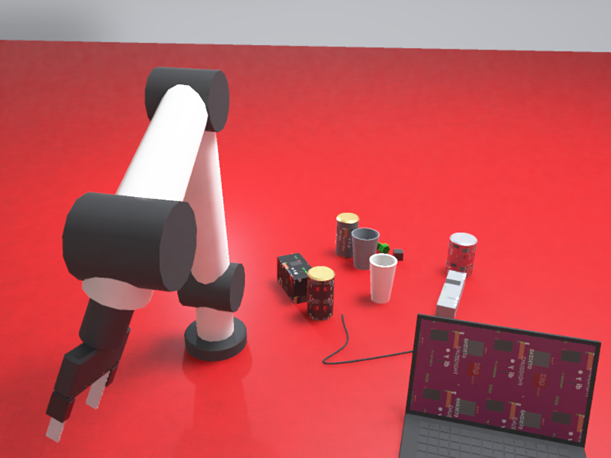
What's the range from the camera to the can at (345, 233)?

Somewhere near 1.66 m.

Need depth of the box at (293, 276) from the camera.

1.45 m.

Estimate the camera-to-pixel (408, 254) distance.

Close to 1.72 m.

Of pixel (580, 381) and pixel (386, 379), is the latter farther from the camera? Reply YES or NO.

YES

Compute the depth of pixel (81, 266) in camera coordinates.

Pixel (81, 266) sits about 0.65 m away.

